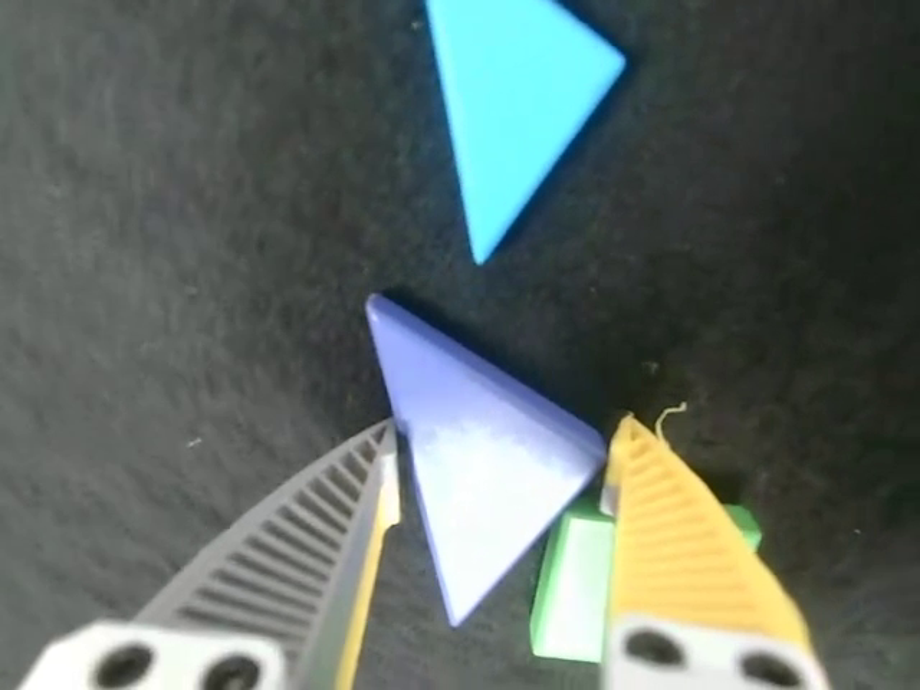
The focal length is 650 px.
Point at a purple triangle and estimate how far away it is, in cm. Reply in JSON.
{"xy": [483, 459], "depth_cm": 10.9}
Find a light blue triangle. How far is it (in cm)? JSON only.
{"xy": [512, 99], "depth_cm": 9.4}
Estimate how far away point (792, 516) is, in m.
0.124
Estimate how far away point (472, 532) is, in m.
0.115
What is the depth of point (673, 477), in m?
0.104
